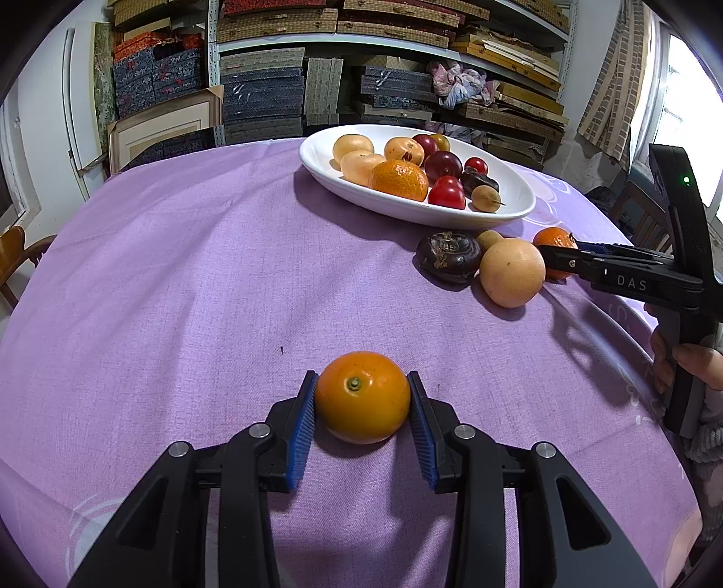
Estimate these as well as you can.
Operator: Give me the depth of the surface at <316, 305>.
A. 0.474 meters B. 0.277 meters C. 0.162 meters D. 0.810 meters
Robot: C. 0.162 meters
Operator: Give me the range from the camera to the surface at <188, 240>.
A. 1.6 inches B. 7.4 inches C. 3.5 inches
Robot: B. 7.4 inches
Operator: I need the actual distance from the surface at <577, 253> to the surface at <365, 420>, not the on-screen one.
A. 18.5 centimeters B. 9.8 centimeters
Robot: A. 18.5 centimeters
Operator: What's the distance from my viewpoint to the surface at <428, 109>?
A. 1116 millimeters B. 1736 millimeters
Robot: A. 1116 millimeters
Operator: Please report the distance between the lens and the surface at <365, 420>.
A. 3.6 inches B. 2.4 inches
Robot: A. 3.6 inches
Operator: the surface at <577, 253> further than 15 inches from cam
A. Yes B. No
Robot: B. No
